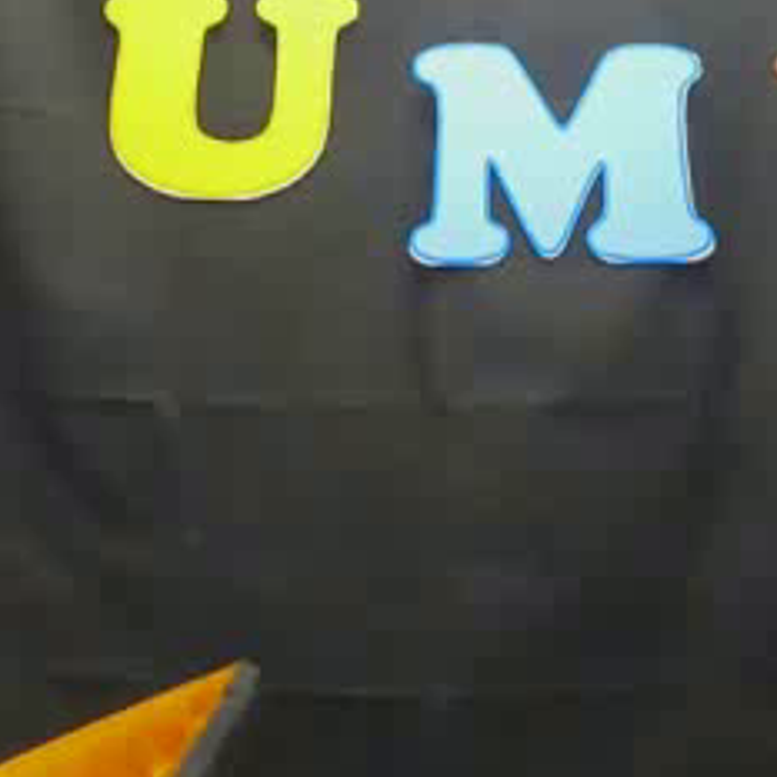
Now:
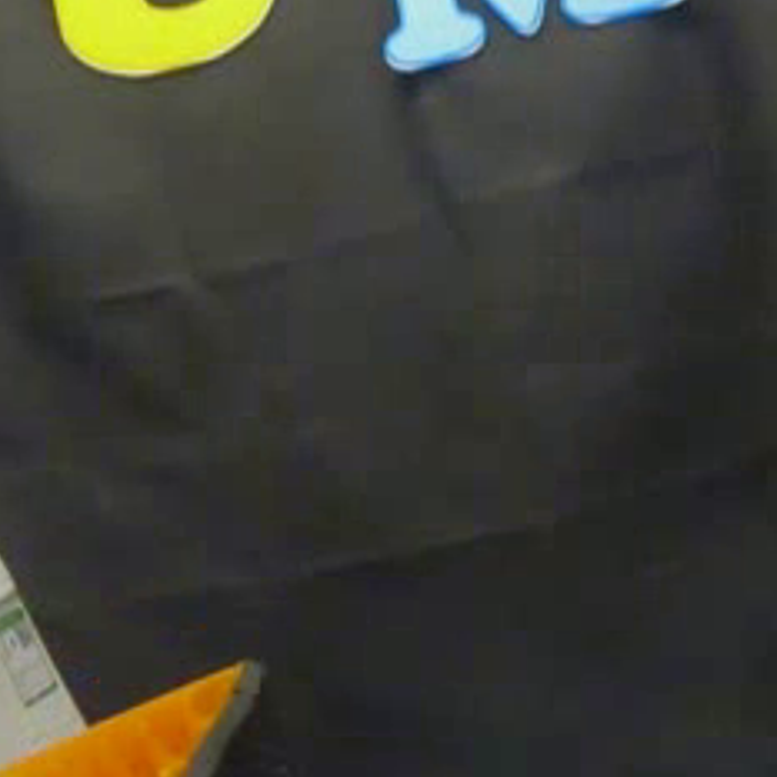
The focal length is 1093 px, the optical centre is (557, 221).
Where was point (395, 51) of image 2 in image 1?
[419, 242]
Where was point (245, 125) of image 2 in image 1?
[261, 270]
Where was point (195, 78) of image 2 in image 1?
[225, 213]
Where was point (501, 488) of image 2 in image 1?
[397, 670]
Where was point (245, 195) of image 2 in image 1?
[238, 344]
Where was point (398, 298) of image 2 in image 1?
[352, 477]
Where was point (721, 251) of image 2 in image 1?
[665, 500]
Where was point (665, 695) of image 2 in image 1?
out of view
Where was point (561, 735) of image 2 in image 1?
out of view
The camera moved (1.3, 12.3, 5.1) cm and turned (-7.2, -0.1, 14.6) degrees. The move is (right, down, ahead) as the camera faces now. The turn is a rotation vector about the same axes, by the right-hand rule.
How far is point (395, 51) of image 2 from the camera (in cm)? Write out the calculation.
Match in image 1: (419, 242)
Lens distortion: too large to triangulate
Estimated depth: about 114.2 cm
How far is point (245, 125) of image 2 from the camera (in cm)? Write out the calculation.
Match in image 1: (261, 270)
Lens distortion: too large to triangulate
Estimated depth: about 112.3 cm
